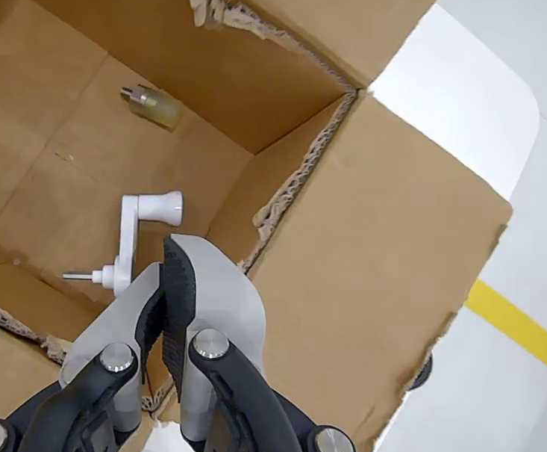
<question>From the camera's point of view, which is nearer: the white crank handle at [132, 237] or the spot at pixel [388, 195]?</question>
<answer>The spot at pixel [388, 195]</answer>
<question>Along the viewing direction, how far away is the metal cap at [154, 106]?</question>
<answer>32 cm</answer>
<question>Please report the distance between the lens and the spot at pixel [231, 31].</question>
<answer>24 cm</answer>
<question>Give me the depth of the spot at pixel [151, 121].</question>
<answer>34 cm</answer>
